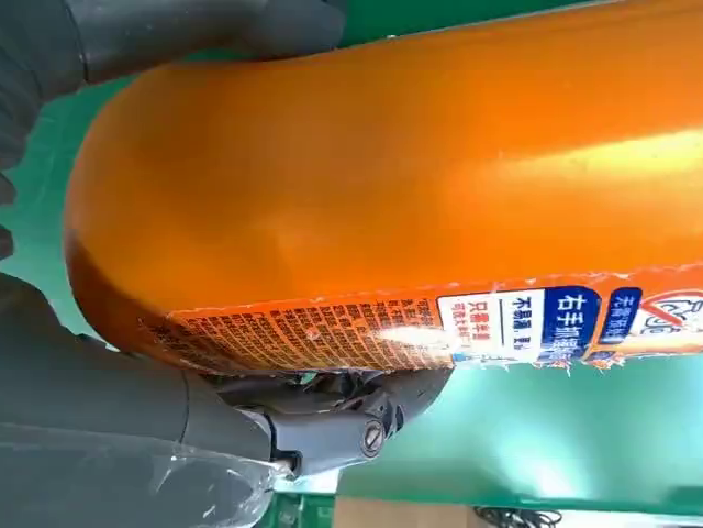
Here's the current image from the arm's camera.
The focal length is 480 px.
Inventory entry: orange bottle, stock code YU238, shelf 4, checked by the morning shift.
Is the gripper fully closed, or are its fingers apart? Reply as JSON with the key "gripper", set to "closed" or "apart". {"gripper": "apart"}
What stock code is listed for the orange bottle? The stock code listed is YU238.
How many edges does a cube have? A cube has 12 edges.
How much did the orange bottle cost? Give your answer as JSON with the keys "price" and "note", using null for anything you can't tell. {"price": null, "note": "The photo doesn't show what it cost."}
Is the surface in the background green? Yes, it's green.
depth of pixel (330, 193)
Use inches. 3.4 inches.
